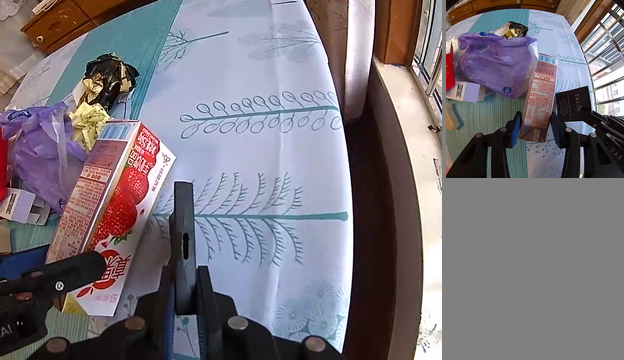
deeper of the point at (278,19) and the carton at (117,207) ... The point at (278,19).
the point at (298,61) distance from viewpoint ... 209mm.
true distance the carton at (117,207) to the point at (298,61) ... 196mm.
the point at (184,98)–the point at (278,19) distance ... 150mm.
